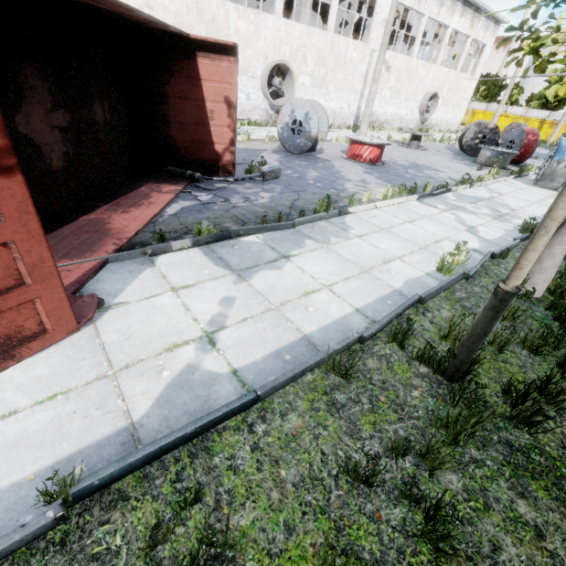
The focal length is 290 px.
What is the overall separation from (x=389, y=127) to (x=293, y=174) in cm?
2132

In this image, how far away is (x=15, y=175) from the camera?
85.8 inches

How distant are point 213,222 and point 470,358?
4926 millimetres

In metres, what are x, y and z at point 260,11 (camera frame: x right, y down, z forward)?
(-1.20, -14.23, 15.30)

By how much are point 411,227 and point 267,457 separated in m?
6.41

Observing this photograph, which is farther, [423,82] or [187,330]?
[423,82]

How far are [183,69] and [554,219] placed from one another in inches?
310

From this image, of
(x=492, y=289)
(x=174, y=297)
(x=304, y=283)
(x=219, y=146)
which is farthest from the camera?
(x=219, y=146)

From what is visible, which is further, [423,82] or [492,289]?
[423,82]

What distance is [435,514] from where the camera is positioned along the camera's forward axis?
2036 mm

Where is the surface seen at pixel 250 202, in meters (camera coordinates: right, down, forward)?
(-0.82, -1.99, 7.23)

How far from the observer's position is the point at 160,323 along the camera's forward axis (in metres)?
3.49

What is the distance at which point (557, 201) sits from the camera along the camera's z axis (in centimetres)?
204

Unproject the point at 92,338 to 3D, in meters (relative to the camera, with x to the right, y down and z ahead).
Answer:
(-2.07, 0.61, 3.18)

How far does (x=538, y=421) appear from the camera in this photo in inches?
110

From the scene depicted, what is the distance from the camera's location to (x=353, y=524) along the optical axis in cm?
210

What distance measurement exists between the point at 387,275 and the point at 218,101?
620 cm

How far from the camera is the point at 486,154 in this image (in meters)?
16.6

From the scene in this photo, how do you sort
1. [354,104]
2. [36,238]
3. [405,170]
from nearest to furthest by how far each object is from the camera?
[36,238], [405,170], [354,104]

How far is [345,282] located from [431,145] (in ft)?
71.9

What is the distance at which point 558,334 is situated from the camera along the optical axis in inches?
154

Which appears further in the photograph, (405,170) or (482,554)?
(405,170)

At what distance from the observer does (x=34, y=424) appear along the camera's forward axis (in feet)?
7.83
